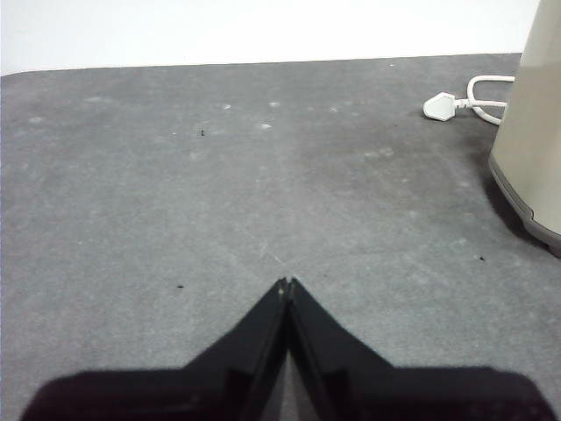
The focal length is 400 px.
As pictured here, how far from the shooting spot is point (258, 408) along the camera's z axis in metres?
0.079

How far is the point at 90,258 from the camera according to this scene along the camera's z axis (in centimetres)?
28.8

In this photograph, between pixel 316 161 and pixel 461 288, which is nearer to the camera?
pixel 461 288

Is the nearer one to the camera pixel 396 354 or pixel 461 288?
pixel 396 354

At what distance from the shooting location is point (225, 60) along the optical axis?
66.2cm

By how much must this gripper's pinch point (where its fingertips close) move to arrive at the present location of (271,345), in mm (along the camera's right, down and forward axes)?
(-4, 4, -41)

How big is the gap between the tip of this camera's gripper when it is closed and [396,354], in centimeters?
12.5

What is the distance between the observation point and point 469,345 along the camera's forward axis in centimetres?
23.2

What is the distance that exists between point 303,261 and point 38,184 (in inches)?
10.19

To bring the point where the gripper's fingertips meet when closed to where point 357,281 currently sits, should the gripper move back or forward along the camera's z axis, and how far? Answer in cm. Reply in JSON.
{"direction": "forward", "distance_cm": 13.9}

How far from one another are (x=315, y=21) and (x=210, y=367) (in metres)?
0.663

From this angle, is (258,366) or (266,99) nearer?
(258,366)

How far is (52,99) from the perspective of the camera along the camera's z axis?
0.532 meters

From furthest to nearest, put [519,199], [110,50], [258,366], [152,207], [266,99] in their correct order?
[110,50] > [266,99] > [152,207] > [519,199] > [258,366]

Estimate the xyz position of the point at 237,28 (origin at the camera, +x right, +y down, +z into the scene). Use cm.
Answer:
(-7.8, -29.0, 63.5)

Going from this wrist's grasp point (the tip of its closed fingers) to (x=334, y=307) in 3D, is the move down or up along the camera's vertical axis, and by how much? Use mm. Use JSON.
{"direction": "down", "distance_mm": 35}

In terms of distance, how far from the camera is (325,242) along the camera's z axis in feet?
0.995

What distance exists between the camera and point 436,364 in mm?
222

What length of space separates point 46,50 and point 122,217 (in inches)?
17.73

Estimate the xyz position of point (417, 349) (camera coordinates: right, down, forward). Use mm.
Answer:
(75, 80, 229)

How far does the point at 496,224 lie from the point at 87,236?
0.323m

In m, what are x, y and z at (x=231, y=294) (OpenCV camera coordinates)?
(-0.036, 0.055, 0.261)

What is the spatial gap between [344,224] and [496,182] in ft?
0.532

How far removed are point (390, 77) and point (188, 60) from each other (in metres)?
0.326

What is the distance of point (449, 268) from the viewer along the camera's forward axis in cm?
28.2

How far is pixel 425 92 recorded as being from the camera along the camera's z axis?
1.848 feet

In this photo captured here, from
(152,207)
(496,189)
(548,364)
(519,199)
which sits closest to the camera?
(548,364)
